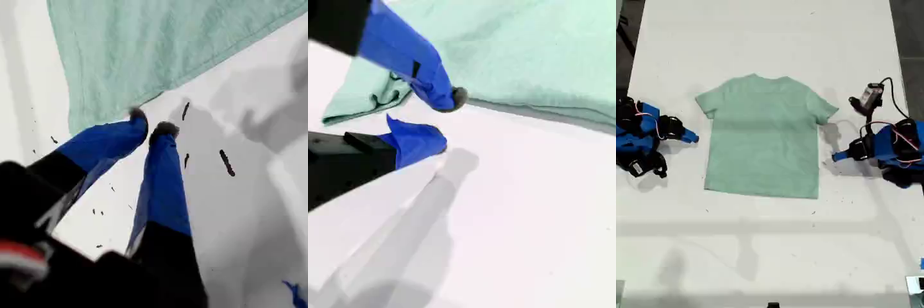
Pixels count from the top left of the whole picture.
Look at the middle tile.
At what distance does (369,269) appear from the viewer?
0.442ft

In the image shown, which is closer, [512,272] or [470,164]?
[512,272]

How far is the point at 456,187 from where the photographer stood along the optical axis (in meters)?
0.145

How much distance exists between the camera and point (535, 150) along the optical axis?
0.141 metres

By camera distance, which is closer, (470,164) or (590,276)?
(590,276)

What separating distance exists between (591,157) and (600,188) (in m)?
0.017

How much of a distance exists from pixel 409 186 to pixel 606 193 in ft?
0.324

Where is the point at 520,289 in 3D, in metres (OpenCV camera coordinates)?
(0.021, 0.055, 0.105)

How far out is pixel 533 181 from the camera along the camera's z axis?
130 millimetres

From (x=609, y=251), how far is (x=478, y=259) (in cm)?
5.0

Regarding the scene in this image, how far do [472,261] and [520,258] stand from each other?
0.020 metres

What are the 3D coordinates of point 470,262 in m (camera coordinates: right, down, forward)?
(0.004, 0.050, 0.118)

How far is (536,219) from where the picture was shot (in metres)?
0.118

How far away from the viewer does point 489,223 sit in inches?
4.93

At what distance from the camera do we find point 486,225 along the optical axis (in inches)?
4.93

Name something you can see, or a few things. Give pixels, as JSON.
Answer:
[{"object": "tshirt", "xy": [555, 52]}]

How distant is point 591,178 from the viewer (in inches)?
4.74
